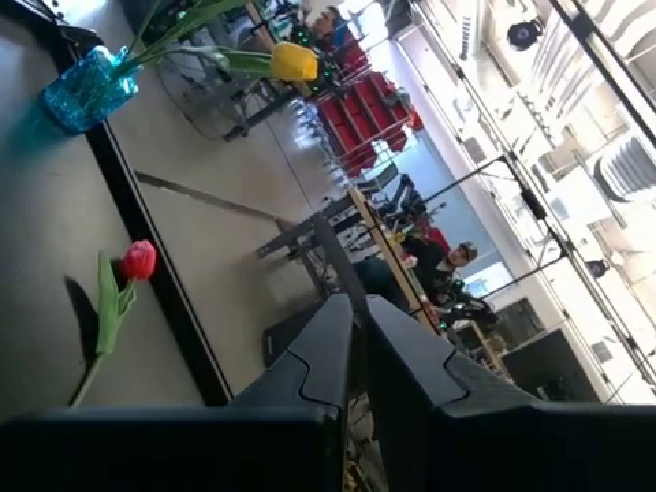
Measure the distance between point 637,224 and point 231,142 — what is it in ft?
12.956

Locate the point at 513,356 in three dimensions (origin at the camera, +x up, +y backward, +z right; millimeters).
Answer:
(-709, -2874, 1195)

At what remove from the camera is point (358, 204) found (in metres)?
2.869

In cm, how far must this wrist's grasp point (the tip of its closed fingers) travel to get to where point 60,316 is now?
35.6

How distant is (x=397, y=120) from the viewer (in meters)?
4.598

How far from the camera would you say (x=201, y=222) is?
258.7cm

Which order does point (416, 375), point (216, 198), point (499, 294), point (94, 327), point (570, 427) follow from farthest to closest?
point (499, 294) > point (216, 198) > point (94, 327) > point (416, 375) > point (570, 427)

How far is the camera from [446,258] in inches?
148.77

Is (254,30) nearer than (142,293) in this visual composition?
No

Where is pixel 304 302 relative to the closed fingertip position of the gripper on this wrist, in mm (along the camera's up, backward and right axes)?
(-411, -3269, -191)

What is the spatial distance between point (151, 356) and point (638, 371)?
16.893 feet

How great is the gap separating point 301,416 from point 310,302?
3.522m

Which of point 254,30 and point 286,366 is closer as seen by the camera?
point 286,366

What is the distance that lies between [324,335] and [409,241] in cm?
312.1

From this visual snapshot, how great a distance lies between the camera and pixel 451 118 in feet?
16.250

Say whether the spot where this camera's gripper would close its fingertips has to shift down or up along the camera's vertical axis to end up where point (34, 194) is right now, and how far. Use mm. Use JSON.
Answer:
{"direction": "up", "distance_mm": 66}

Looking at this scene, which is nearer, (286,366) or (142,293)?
(286,366)

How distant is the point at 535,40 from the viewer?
4.121 meters

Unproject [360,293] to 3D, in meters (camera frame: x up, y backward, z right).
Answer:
(-0.288, -2.742, 0.197)

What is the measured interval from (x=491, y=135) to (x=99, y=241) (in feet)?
16.369

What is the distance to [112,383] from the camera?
1.267ft

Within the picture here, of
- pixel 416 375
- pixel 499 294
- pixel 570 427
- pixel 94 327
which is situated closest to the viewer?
pixel 570 427

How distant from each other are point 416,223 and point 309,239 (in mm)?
780

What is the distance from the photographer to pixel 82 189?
1.582 ft

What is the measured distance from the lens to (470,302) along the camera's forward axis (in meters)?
3.196

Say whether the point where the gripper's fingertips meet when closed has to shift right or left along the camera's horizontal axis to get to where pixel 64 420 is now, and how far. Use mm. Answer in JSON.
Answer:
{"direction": "left", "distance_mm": 30}

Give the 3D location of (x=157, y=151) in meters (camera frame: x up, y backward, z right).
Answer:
(0.551, -2.552, -0.985)
